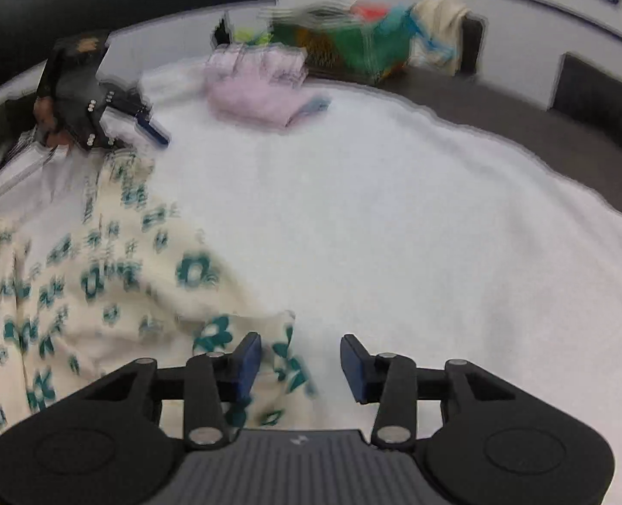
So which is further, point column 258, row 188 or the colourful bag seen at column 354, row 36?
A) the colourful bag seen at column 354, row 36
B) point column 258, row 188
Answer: A
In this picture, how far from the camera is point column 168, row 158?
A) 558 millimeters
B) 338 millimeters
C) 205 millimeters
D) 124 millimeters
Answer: B
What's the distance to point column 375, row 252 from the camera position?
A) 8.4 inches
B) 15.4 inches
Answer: A
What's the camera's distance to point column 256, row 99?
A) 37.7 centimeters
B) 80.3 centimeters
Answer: A
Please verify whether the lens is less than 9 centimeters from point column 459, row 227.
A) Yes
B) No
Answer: B
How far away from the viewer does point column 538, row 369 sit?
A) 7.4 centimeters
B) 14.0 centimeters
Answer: B
